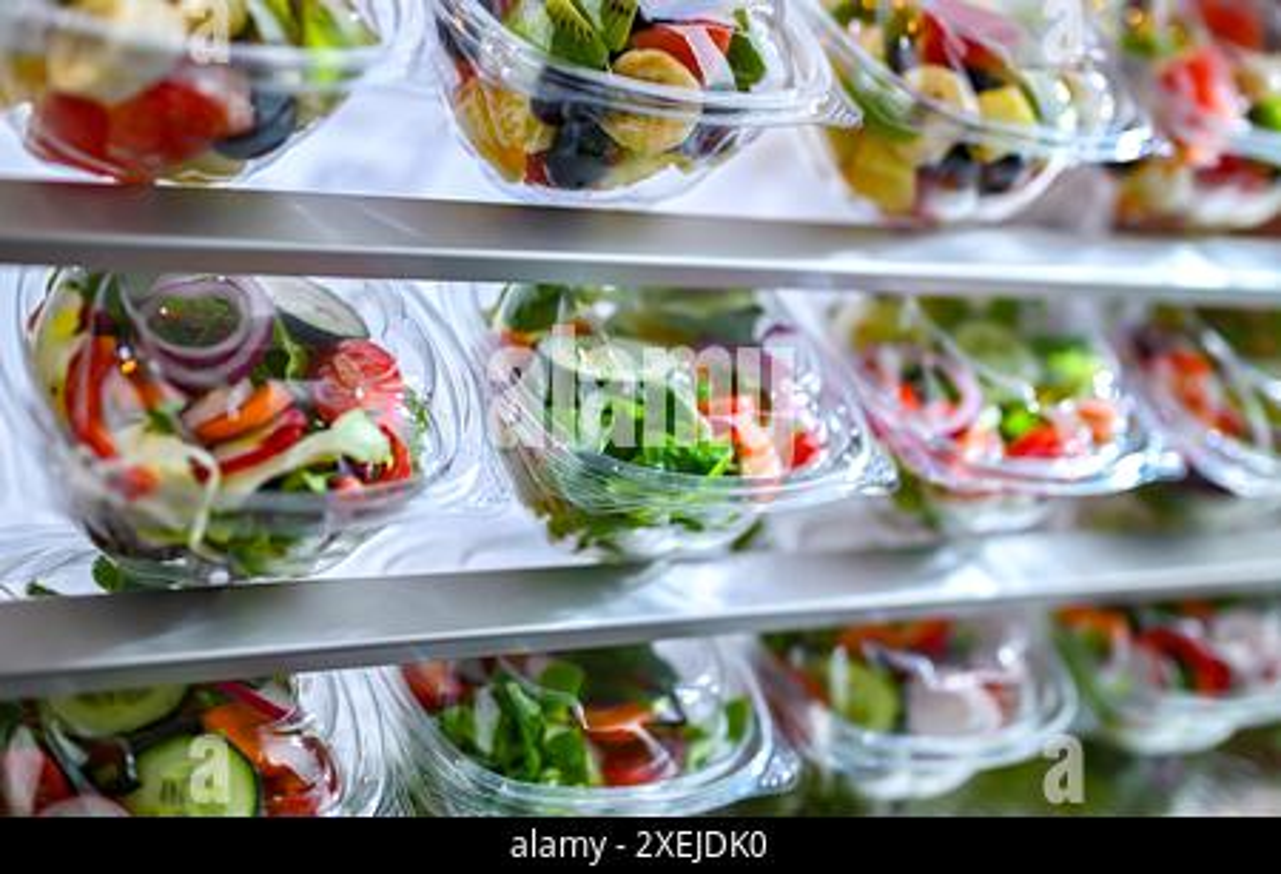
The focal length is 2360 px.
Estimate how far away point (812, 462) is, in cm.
89.5
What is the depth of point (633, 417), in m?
0.860
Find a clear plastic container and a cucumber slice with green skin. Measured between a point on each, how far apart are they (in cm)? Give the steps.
Clear plastic container: at (240, 414), depth ≈ 78.5 cm
Cucumber slice with green skin: at (115, 710), depth ≈ 83.0 cm
Gap in the image plane ≈ 11.6 cm
Depth gap = 83.0 − 78.5 = 4.5 cm
Total distance = √(gap in the image plane² + depth gap²) = √(11.6² + 4.5²) = 12.4 cm
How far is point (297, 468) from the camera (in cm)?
79.0
